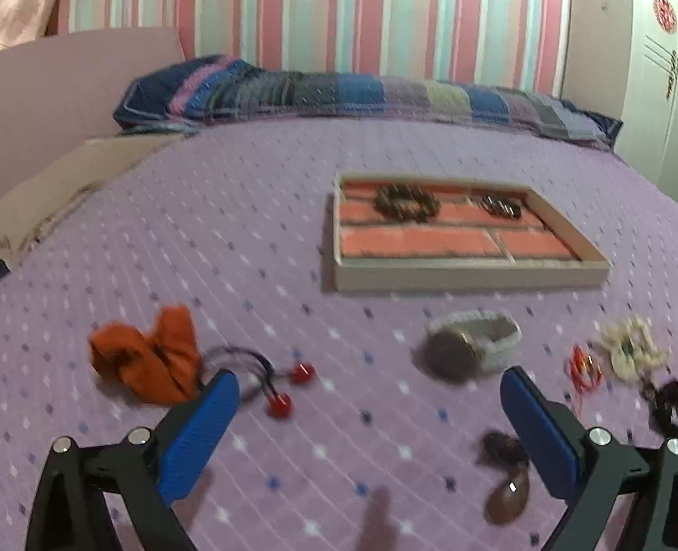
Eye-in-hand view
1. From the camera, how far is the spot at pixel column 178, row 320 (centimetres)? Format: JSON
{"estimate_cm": 20.6}
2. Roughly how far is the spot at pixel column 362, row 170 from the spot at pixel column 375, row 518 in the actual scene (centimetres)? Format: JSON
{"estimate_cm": 53.8}
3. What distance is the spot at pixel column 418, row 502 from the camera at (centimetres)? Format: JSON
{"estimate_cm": 14.7}
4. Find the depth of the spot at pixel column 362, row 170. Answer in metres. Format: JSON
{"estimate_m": 0.565}
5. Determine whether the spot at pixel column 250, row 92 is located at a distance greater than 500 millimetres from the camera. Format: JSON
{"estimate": true}
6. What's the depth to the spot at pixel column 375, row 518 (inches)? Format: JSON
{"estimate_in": 5.6}
